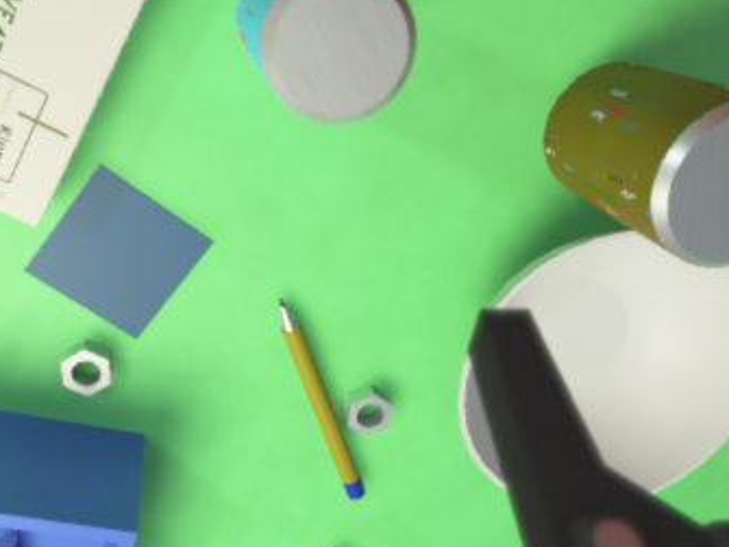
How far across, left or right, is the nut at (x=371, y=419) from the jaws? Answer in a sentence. That's 0.093 metres right.
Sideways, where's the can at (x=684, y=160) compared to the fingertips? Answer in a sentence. That's 0.196 metres right.
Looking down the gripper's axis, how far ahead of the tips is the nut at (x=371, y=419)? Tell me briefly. 0.196 metres more.
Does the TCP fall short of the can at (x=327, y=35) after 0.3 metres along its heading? no
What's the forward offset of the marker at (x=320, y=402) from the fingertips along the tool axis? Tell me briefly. Looks like 0.194 metres.
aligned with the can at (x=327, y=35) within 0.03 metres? no
